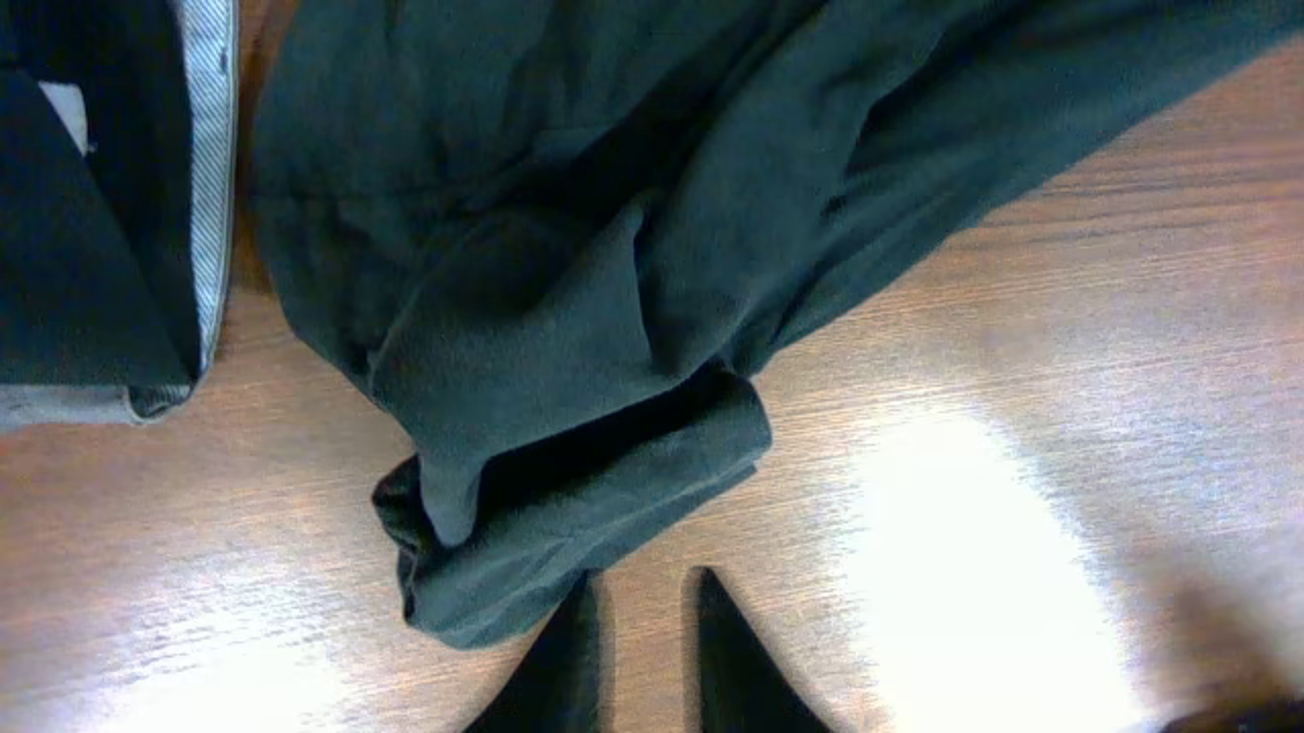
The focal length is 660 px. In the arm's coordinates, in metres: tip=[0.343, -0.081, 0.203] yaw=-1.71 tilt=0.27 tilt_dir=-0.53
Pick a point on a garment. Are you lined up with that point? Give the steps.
Garment: pixel (591, 190)
Spot straight below the gripper: (608, 379)
Error right in the image ~ -0.004 m
Error up in the image ~ 0.069 m
Image right, in the arm's axes = (cos(yaw), sin(yaw)) = (cos(-1.71), sin(-1.71)) = (-0.139, -0.990)
Image up, in the arm's axes = (-sin(yaw), cos(yaw)) = (0.990, -0.139)
Move = error right * image right + error up * image up = -0.004 * (-0.139, -0.990) + 0.069 * (0.990, -0.139) = (0.069, -0.006) m
Target = tip + move = (0.343, -0.081) + (0.069, -0.006) = (0.412, -0.087) m
Distance to move = sqrt(0.069**2 + (-0.006)**2) = 0.069 m
Lined up (within 0.02 m)? 0.069 >= 0.02, so no
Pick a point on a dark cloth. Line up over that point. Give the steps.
Dark cloth: pixel (96, 284)
Spot straight below the gripper: (608, 379)
Error right in the image ~ -0.173 m
Error up in the image ~ 0.033 m
Image right, in the arm's axes = (cos(yaw), sin(yaw)) = (cos(-1.71), sin(-1.71)) = (-0.139, -0.990)
Image up, in the arm's axes = (-sin(yaw), cos(yaw)) = (0.990, -0.139)
Move = error right * image right + error up * image up = -0.173 * (-0.139, -0.990) + 0.033 * (0.990, -0.139) = (0.057, 0.167) m
Target = tip + move = (0.343, -0.081) + (0.057, 0.167) = (0.400, 0.086) m
Distance to move = sqrt(0.057**2 + 0.167**2) = 0.176 m
Lined up already (within 0.02 m)? 0.176 >= 0.02, so no
